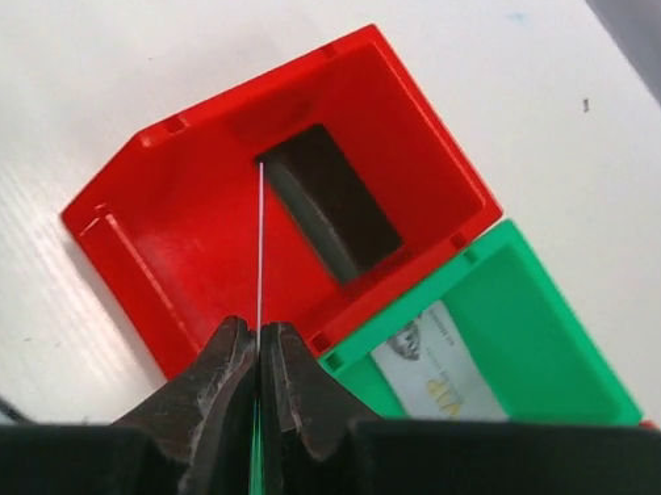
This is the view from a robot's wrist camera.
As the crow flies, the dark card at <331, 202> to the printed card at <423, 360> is 11 centimeters.
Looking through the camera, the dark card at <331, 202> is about 34 centimeters away.
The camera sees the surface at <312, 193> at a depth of 34 centimeters.
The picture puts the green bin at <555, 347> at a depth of 30 centimeters.
